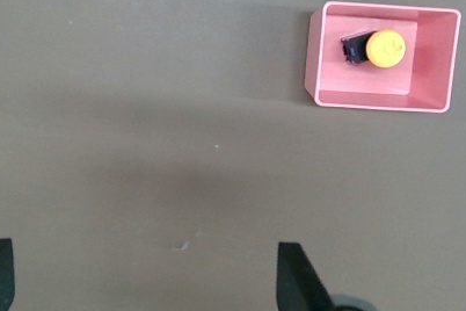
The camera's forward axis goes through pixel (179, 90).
Prompt: pos of the yellow button relative to cam, x forward, y left, z up, in cm
Response: [45.2, -21.0, 4.6]

